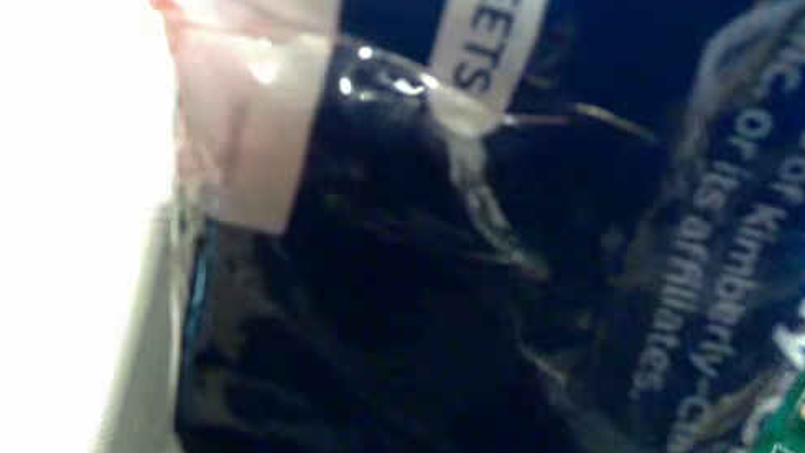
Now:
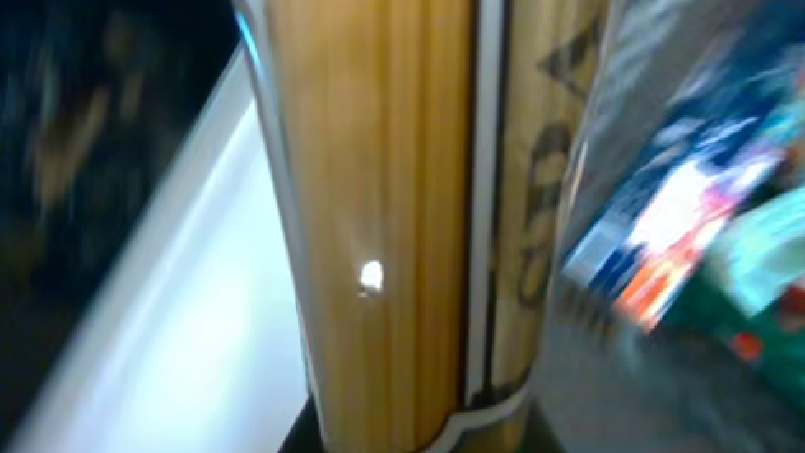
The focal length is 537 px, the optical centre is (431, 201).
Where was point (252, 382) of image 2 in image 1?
out of view
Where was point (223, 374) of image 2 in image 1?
out of view
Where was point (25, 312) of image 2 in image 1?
out of view
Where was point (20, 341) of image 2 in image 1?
out of view
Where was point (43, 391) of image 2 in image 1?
out of view
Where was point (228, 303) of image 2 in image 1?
out of view
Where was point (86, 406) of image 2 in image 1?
out of view
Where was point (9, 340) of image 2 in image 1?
out of view
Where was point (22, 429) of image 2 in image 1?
out of view
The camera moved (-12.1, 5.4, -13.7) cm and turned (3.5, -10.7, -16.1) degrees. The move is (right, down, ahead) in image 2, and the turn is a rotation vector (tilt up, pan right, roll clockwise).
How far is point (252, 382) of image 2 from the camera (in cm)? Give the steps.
Same point in image 1: out of view, so can't triangulate
Estimated depth ≈ 48.4 cm
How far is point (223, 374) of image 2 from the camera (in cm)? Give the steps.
Same point in image 1: out of view, so can't triangulate
Estimated depth ≈ 46.0 cm
